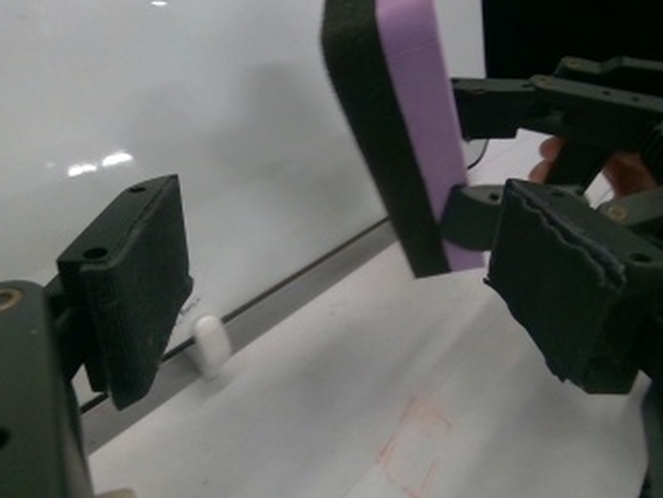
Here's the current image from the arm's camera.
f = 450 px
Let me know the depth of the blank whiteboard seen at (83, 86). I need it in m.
0.142 m
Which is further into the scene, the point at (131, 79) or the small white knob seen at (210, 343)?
the small white knob seen at (210, 343)
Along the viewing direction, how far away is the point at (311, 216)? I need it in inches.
8.9 in
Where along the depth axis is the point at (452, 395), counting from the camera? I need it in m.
0.242 m
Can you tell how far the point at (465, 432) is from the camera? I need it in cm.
23.1 cm
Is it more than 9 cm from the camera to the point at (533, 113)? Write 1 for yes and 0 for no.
1
